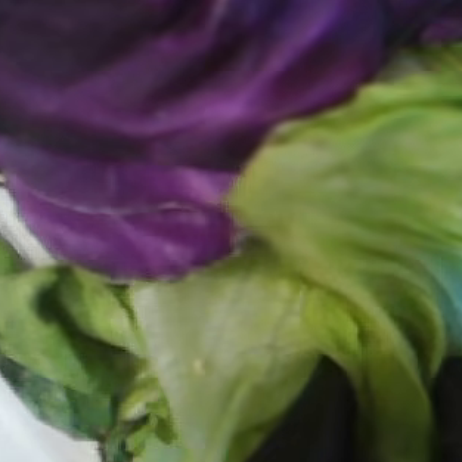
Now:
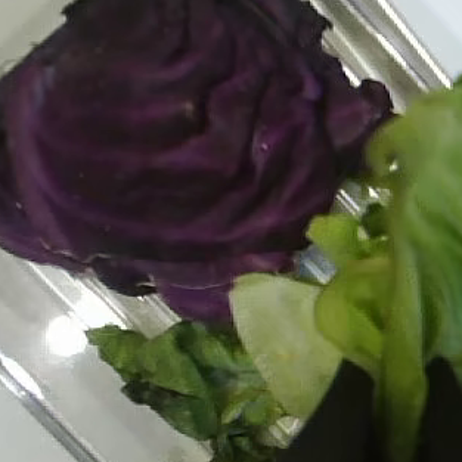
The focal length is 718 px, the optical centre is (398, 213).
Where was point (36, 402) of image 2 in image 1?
out of view
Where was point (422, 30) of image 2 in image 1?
out of view
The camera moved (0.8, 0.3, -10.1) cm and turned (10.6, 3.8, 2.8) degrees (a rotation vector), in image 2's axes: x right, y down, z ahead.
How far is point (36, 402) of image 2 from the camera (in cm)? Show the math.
Match in image 1: out of view, so can't triangulate
Depth by eye ≈ 23.5 cm
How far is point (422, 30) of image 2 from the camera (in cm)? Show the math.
Match in image 1: out of view, so can't triangulate
Depth by eye ≈ 24.5 cm
